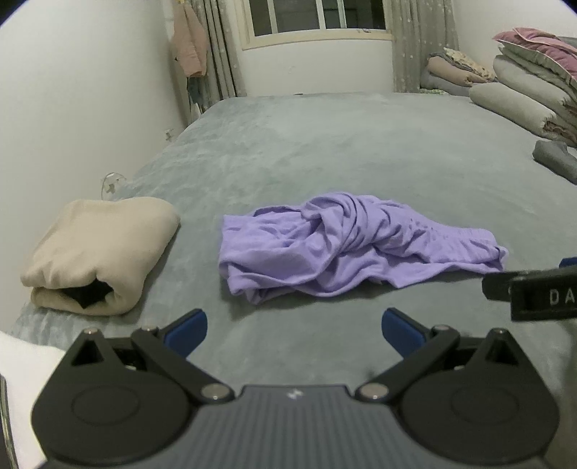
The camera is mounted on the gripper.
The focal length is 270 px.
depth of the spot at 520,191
Approximately 13.1 in.
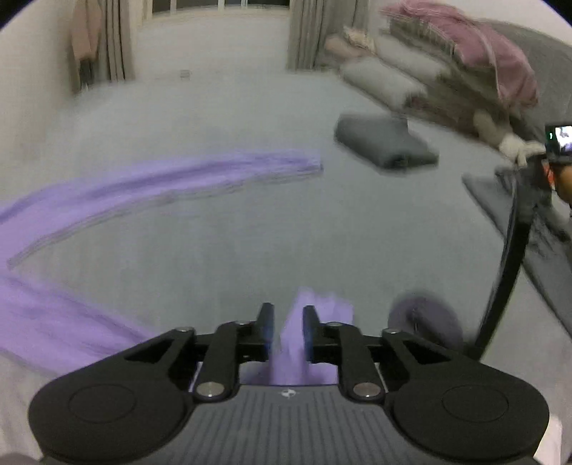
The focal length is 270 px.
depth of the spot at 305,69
Approximately 77.4 in.
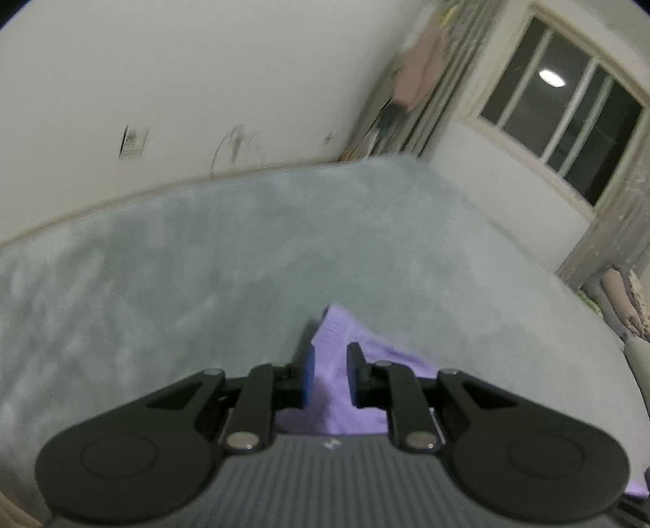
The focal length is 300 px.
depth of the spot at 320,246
Approximately 12.9 in.
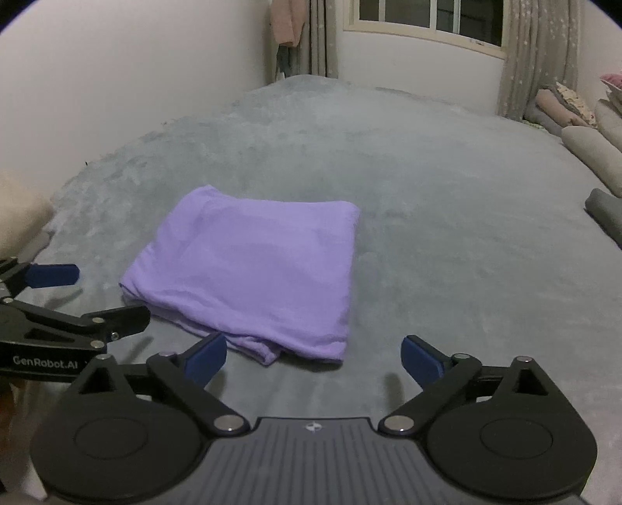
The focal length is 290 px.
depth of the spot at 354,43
Approximately 72.1 in.
